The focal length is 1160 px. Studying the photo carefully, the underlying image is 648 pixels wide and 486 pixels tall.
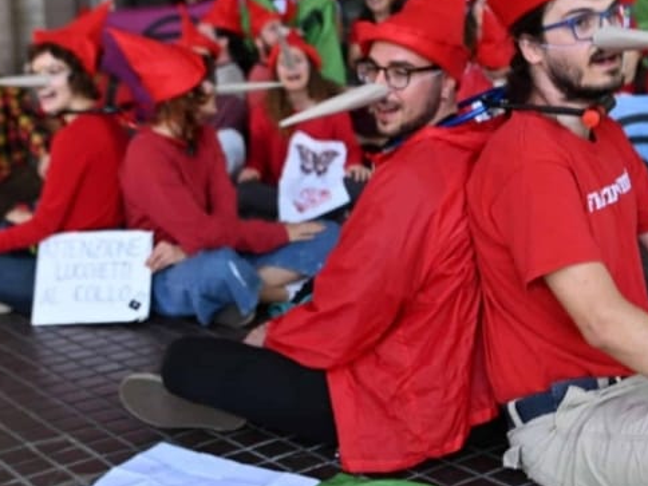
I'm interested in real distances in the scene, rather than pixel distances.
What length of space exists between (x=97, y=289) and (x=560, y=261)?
285cm

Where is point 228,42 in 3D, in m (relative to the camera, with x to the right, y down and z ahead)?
(-0.66, -1.39, 7.99)

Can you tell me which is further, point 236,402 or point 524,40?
point 236,402

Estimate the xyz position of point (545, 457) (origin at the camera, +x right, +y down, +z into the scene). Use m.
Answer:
(0.62, 0.60, 3.25)

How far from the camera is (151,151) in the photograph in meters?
4.88

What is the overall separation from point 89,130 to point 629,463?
3.08 m

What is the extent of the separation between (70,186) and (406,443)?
95.2 inches

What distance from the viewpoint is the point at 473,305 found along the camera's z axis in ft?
11.0

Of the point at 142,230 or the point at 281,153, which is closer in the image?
the point at 142,230

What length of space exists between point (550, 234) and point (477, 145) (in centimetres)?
59

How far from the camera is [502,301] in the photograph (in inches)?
128

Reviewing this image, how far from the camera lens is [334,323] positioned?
339cm

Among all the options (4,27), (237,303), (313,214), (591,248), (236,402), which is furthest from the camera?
(4,27)

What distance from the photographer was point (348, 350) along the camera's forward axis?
340 centimetres

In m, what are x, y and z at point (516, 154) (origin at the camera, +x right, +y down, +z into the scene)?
(0.50, -0.23, 2.99)

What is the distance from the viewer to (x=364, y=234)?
10.9ft

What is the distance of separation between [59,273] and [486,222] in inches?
105

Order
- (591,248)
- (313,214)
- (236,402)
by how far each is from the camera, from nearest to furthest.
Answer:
(591,248) → (236,402) → (313,214)

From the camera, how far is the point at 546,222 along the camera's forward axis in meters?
2.88

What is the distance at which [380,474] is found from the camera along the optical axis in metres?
3.49

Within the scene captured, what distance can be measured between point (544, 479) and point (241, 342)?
1055 mm

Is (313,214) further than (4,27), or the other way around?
(4,27)

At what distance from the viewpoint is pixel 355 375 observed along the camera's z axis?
3.47 metres
